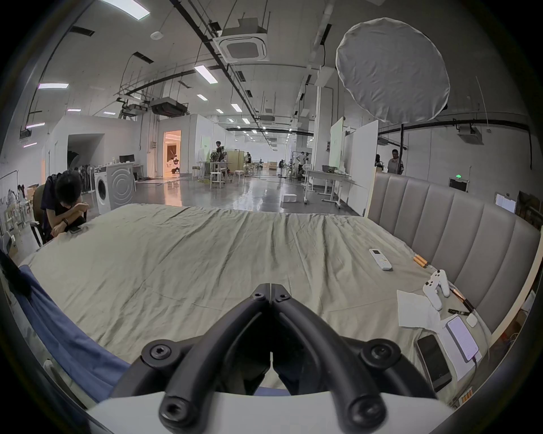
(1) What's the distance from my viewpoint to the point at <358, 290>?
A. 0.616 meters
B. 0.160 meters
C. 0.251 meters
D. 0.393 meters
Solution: D
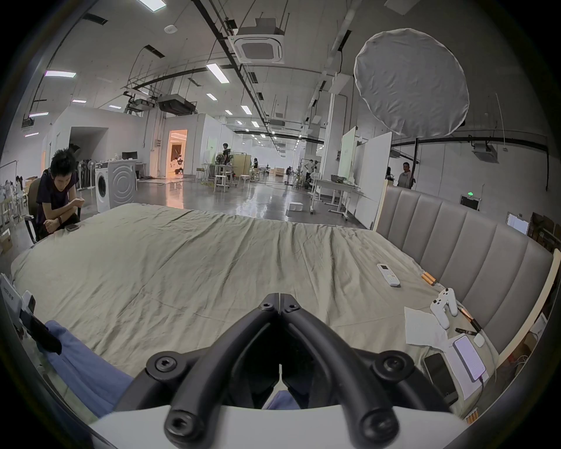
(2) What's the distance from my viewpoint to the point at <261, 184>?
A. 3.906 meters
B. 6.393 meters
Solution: B
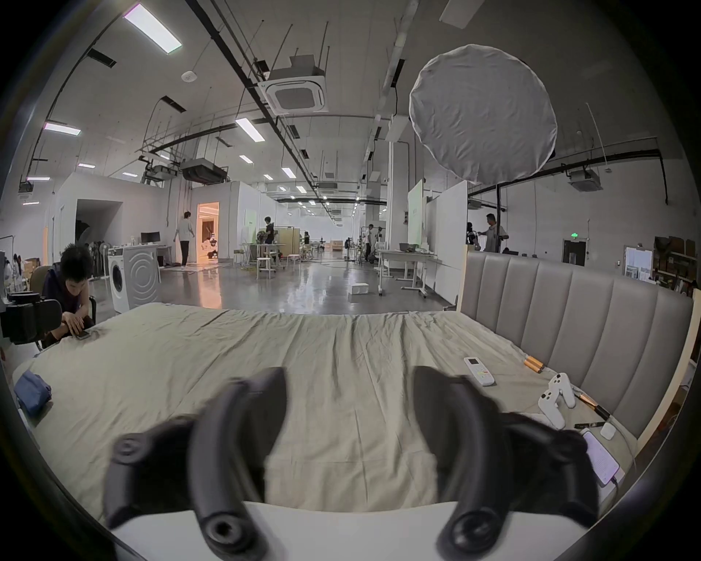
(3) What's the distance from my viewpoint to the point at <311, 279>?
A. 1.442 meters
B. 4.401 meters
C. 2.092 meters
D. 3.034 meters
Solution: B
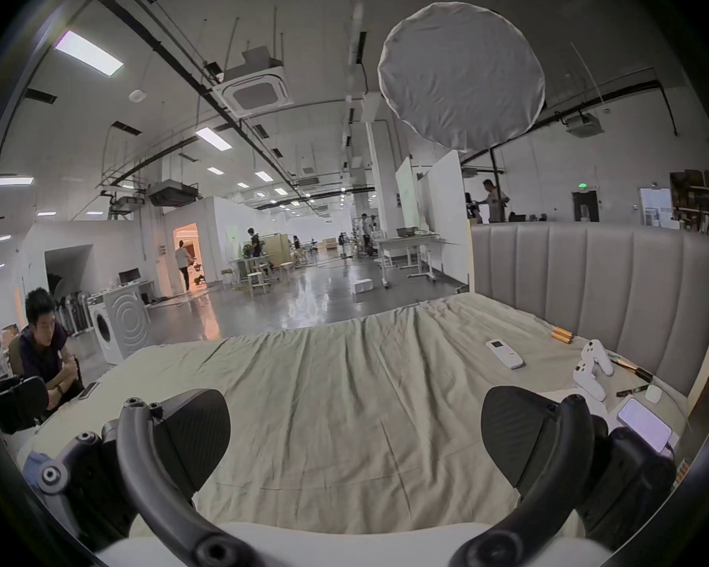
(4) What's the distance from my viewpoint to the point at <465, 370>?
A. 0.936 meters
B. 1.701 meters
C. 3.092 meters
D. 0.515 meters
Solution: D
